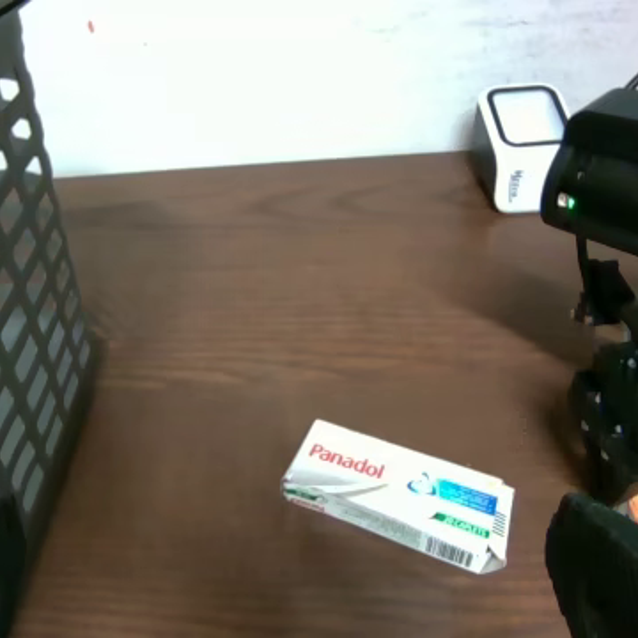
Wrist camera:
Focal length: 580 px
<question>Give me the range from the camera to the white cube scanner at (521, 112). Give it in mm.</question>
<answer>561</answer>
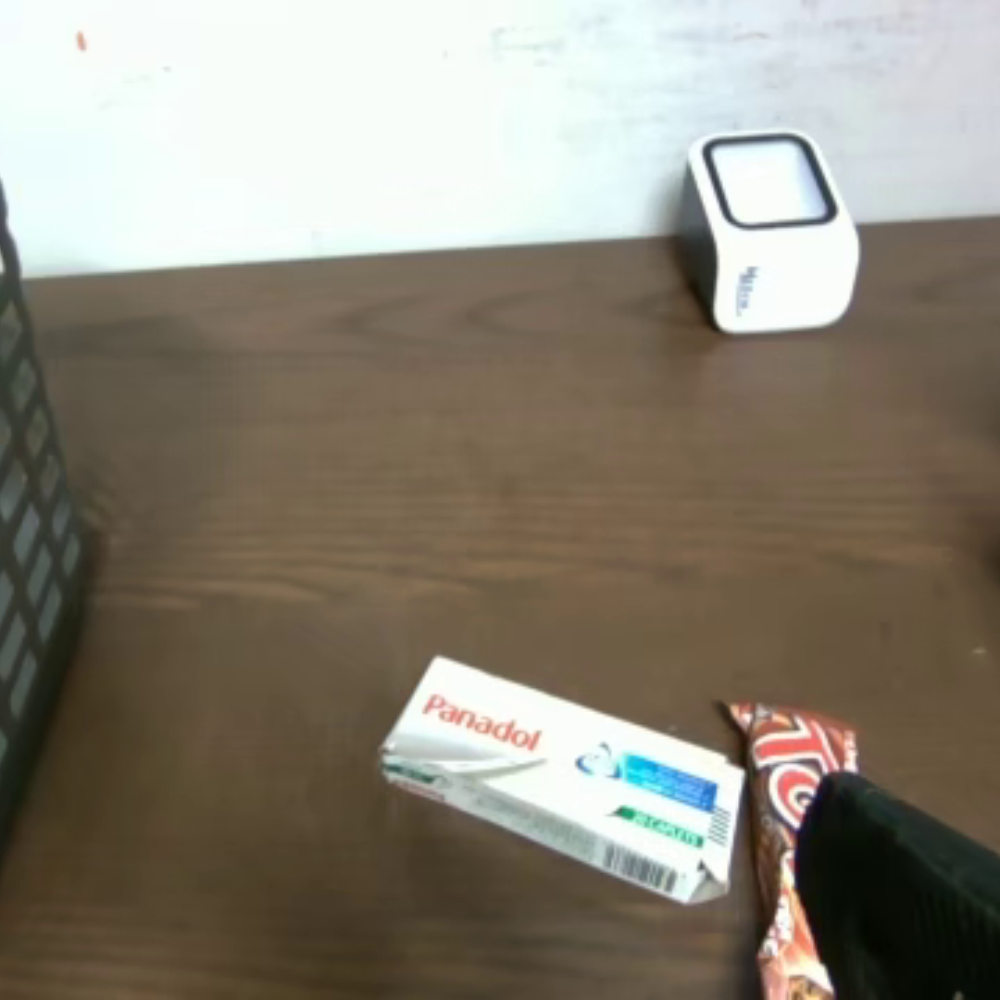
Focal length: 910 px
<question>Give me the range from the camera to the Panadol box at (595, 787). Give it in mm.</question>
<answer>330</answer>
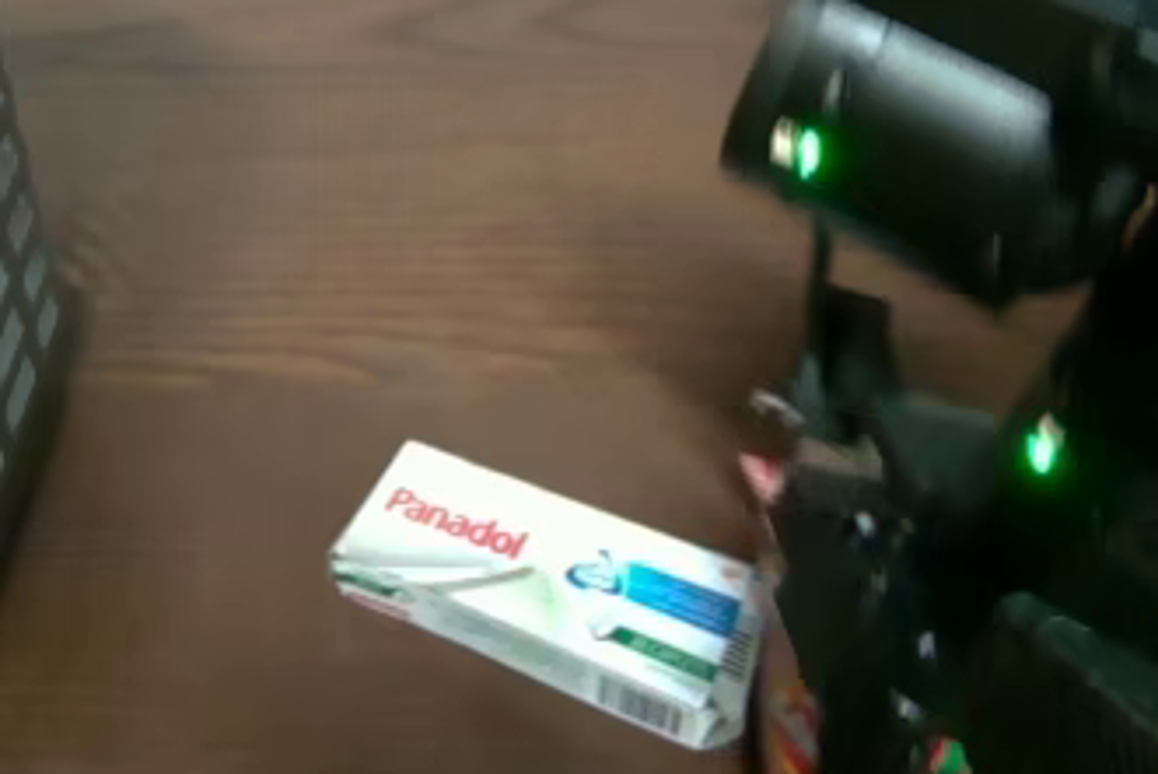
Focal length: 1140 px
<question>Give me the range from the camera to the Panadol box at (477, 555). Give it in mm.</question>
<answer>349</answer>
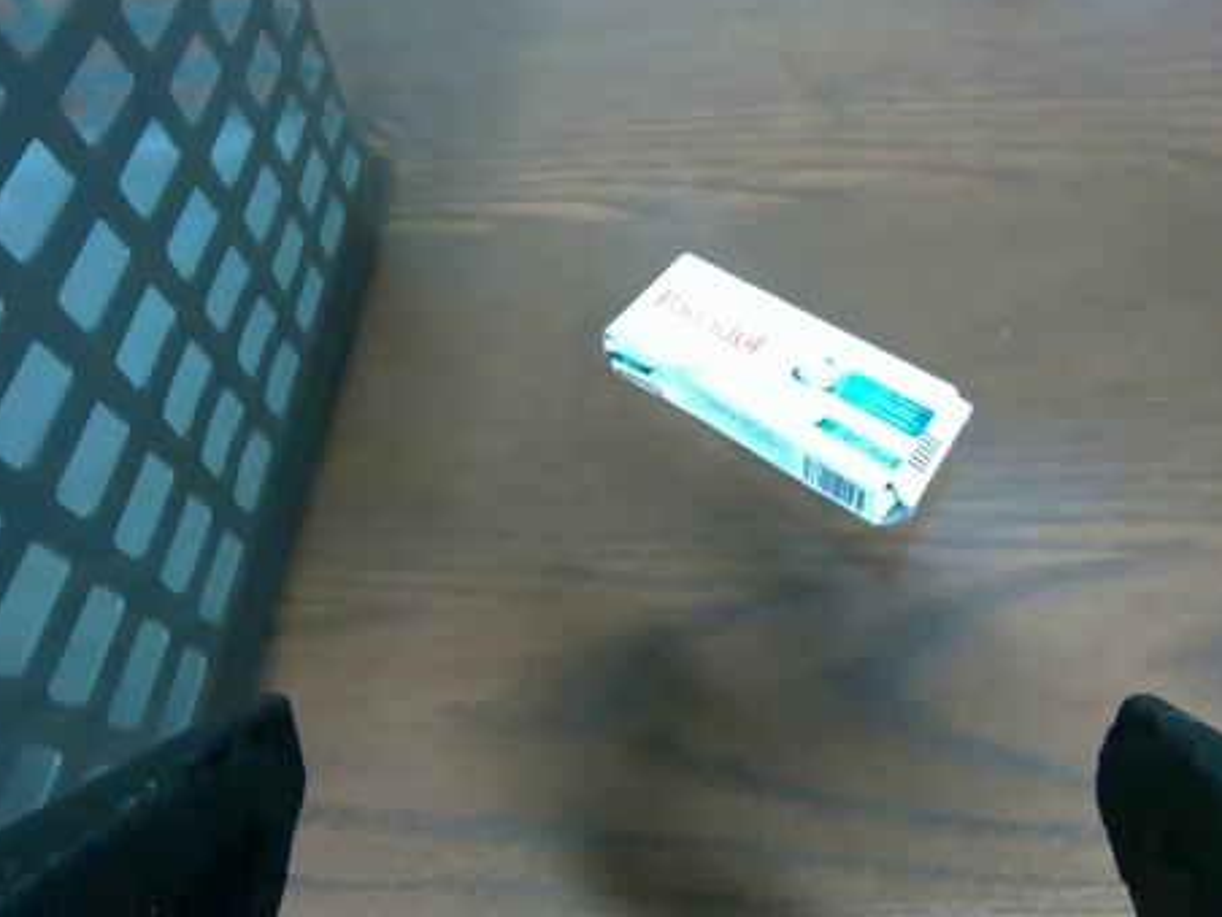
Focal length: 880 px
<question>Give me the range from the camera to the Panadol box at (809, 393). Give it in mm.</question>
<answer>306</answer>
